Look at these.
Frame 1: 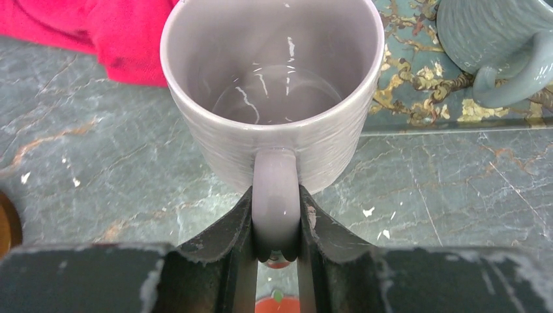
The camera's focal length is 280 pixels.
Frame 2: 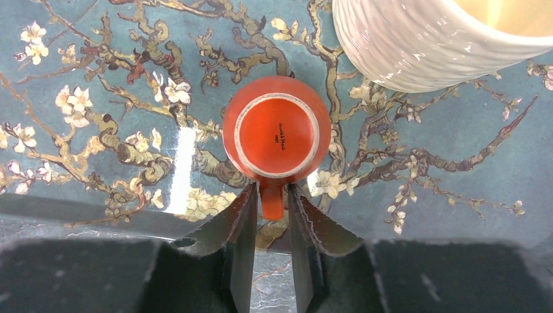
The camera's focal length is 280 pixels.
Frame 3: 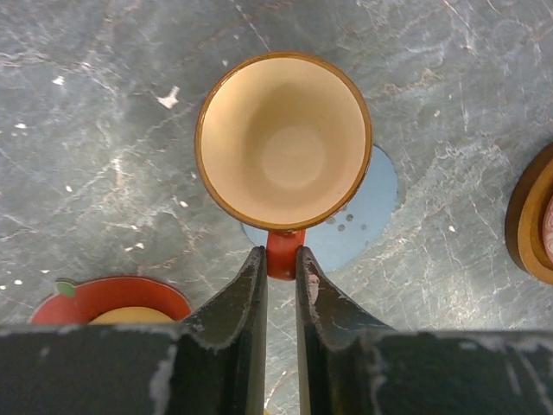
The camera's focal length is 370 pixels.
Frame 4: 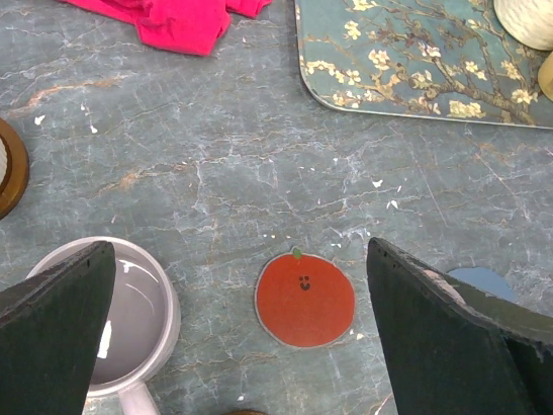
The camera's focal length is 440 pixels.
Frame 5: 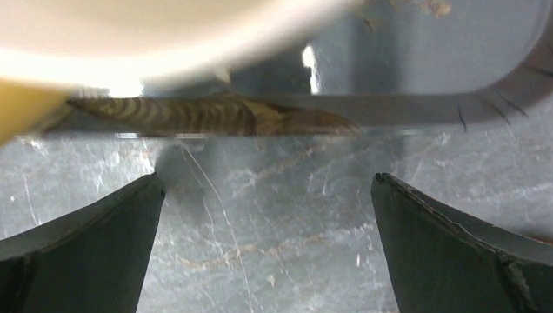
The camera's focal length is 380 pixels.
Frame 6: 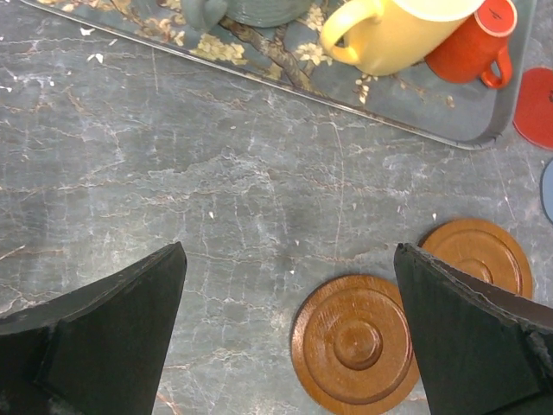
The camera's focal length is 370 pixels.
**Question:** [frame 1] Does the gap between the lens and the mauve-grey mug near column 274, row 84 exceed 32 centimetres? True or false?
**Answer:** false

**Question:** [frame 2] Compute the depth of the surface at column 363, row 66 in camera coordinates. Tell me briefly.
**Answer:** 16.0 centimetres or so.

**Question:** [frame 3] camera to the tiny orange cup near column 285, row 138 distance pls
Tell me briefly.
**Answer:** Around 14.5 centimetres.

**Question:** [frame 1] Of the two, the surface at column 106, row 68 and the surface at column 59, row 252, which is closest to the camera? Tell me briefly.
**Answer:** Looks like the surface at column 59, row 252.

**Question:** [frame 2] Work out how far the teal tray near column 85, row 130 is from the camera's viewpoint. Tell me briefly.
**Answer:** 18.1 centimetres, roughly.

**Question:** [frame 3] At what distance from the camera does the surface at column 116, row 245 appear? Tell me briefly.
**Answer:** Close to 19.2 centimetres.

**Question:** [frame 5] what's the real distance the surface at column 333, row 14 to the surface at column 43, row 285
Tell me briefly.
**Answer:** Around 12.1 centimetres, point to point.

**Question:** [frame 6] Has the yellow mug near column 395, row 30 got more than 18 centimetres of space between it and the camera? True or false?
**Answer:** true

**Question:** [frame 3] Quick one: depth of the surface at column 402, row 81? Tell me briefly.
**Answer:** Estimated at 19.7 centimetres.

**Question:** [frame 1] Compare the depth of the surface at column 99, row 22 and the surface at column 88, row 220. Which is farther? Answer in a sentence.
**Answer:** The farther one is the surface at column 88, row 220.

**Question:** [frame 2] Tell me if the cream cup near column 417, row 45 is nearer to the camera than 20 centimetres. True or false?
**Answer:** true

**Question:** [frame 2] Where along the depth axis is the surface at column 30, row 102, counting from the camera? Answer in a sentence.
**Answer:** I'd estimate 17.9 centimetres.

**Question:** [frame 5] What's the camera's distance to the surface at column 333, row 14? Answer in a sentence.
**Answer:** The depth is 13.7 centimetres.

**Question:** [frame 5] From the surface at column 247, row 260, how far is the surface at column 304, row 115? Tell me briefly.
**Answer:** 7.1 centimetres

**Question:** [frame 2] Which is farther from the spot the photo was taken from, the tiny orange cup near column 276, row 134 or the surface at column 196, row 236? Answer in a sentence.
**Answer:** The tiny orange cup near column 276, row 134 is further.

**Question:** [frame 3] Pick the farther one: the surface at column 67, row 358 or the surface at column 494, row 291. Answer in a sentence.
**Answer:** I think the surface at column 494, row 291.

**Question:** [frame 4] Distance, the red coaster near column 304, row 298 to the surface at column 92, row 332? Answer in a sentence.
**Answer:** They're about 26.5 centimetres apart.

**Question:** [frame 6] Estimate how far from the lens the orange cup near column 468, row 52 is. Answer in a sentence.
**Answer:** That's 29.6 centimetres.

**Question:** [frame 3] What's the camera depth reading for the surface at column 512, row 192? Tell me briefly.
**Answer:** 23.5 centimetres or so.

